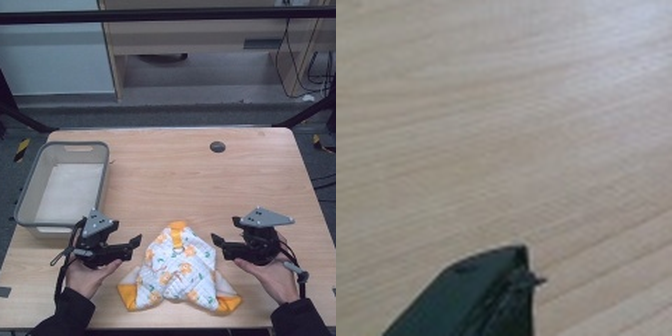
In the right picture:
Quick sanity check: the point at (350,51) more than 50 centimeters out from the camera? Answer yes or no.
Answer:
No.
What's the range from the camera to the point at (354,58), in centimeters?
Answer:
I'd estimate 29.1 centimeters.
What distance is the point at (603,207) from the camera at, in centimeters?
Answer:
23.0 centimeters or so.
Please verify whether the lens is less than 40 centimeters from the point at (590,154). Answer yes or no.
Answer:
Yes.
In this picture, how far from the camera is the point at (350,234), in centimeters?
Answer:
23.2 centimeters from the camera.
